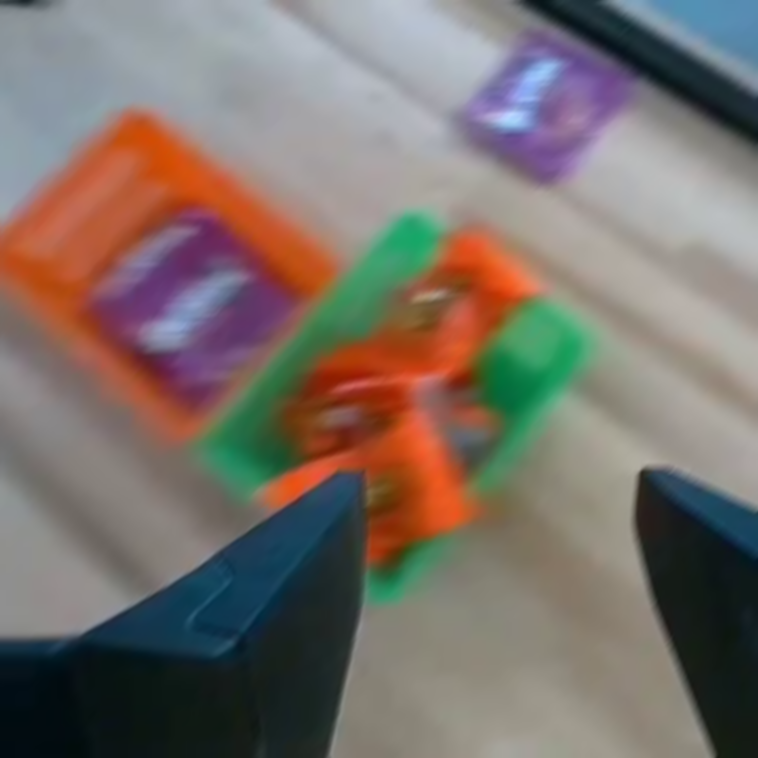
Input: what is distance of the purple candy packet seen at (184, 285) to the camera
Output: 14.3 inches.
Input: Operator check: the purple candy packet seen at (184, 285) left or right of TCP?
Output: Left.
